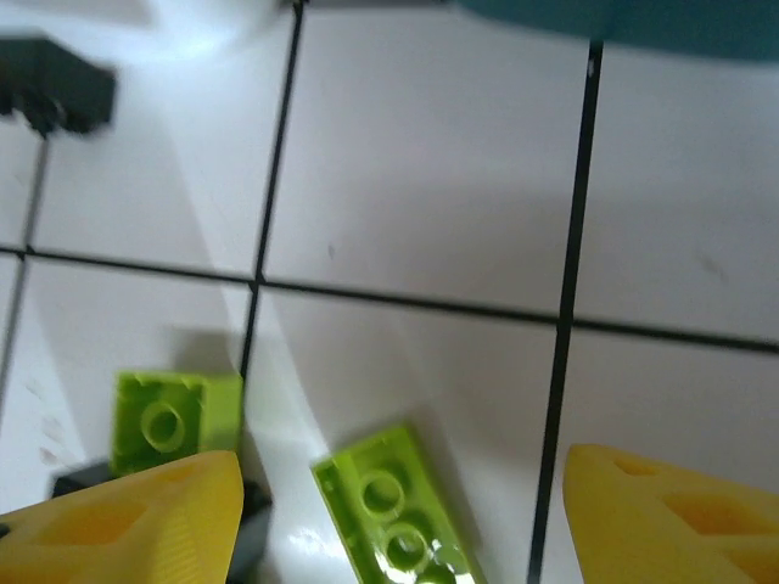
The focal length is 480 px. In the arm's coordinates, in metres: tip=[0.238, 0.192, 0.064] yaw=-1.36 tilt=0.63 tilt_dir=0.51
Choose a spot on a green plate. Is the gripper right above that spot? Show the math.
Green plate: pixel (392, 511)
Spot straight below the gripper: (437, 433)
Gap right in the picture ~ -0.012 m
Gap up in the picture ~ -0.019 m
Picture right, in the arm's axes = (cos(yaw), sin(yaw)) = (cos(-1.36), sin(-1.36)) = (0.209, -0.978)
Picture up, in the arm's axes = (-sin(yaw), cos(yaw)) = (0.978, 0.209)
Move = gap right * picture right + gap up * picture up = -0.012 * (0.209, -0.978) + (-0.019) * (0.978, 0.209) = (-0.021, 0.008) m
Target = tip + move = (0.238, 0.192) + (-0.021, 0.008) = (0.217, 0.200) m
Distance to move = sqrt((-0.021)**2 + 0.008**2) = 0.022 m
Lined up (within 0.02 m)? 0.022 >= 0.02, so no
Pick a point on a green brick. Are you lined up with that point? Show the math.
Green brick: pixel (177, 420)
Spot straight below the gripper: (437, 433)
Gap right in the picture ~ -0.077 m
Gap up in the picture ~ 0.006 m
Picture right, in the arm's axes = (cos(yaw), sin(yaw)) = (cos(-1.36), sin(-1.36)) = (0.209, -0.978)
Picture up, in the arm's axes = (-sin(yaw), cos(yaw)) = (0.978, 0.209)
Move = gap right * picture right + gap up * picture up = -0.077 * (0.209, -0.978) + 0.006 * (0.978, 0.209) = (-0.010, 0.077) m
Target = tip + move = (0.238, 0.192) + (-0.010, 0.077) = (0.228, 0.269) m
Distance to move = sqrt((-0.010)**2 + 0.077**2) = 0.078 m
Lined up (within 0.02 m)? 0.078 >= 0.02, so no
